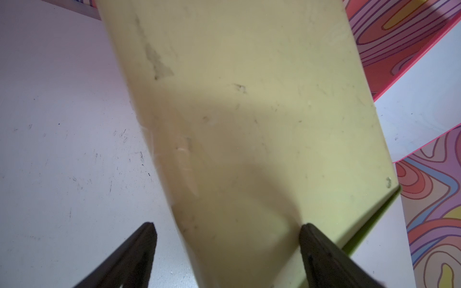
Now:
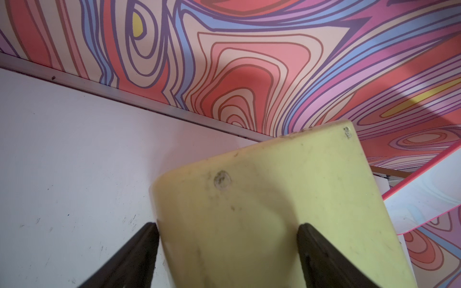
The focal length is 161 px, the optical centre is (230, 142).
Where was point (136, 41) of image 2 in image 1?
out of view
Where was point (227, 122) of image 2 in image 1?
hidden
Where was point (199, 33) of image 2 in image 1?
out of view
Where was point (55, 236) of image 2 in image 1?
[49, 141]
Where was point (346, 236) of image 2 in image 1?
[311, 73]
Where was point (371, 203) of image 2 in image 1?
[345, 58]
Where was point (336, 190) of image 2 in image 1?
[304, 30]
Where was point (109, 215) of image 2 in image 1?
[99, 128]
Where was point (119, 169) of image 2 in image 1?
[103, 86]
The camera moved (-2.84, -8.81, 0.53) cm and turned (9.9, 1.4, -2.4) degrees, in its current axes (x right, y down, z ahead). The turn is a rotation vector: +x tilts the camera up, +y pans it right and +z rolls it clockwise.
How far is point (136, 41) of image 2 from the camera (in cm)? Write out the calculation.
In image 1: out of view, so can't triangulate
Estimated depth ≈ 22.4 cm
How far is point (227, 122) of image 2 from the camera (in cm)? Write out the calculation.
In image 1: hidden, so can't triangulate
Estimated depth ≈ 39.1 cm
